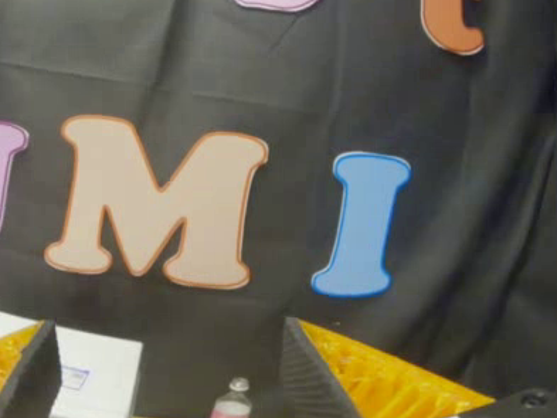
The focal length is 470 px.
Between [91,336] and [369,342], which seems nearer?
[91,336]

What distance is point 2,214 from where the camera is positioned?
0.73m

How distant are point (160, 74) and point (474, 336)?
2.983 feet

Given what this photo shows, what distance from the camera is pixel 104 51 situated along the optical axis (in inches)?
30.84

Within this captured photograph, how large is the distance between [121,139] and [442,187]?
640 millimetres

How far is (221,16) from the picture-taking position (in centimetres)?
82.7

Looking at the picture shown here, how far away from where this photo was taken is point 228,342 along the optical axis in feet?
2.67

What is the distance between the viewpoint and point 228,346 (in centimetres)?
81.5

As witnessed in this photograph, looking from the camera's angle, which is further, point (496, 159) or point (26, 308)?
point (496, 159)

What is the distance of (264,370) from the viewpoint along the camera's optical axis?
2.718 ft

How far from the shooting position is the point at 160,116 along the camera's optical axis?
799mm

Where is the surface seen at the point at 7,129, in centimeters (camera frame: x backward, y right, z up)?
(-73.6, -50.8, 15.9)

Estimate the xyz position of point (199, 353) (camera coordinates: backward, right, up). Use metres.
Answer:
(-0.806, -0.133, -0.310)

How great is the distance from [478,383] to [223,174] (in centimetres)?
77.2

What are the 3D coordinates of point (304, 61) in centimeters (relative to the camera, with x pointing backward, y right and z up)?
(-84.5, 5.8, 32.0)

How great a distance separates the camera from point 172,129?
80.1 cm

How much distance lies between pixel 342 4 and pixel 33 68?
2.164 ft

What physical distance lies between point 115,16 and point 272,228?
56.8cm

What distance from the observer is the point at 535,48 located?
0.91 meters

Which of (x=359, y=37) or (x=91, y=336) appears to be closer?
(x=91, y=336)

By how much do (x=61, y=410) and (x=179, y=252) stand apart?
1.442ft
